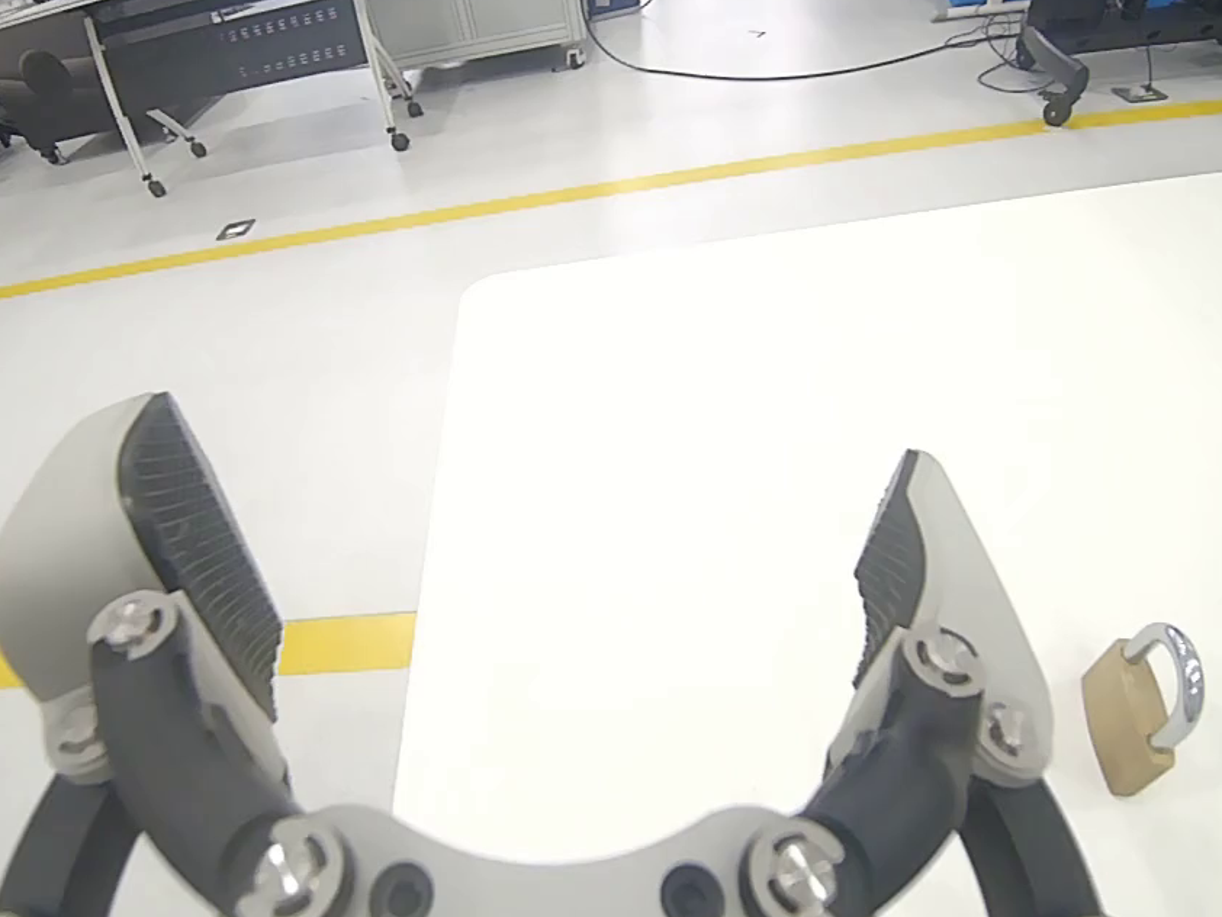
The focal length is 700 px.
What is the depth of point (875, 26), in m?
2.746
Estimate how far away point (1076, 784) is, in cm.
24.2
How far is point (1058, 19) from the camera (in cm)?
199.7
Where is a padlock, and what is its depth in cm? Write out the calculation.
Pixel: (1131, 721)
Opposite edges: (1125, 639), (1168, 769)
Apparent size = √((1168 − 1125)² + (769 − 639)²) = 137 px
Real size ≈ 4.5 cm
Depth = focal length × real size ÷ apparent size = 700 × 4.5 ÷ 137 = 23.0 cm
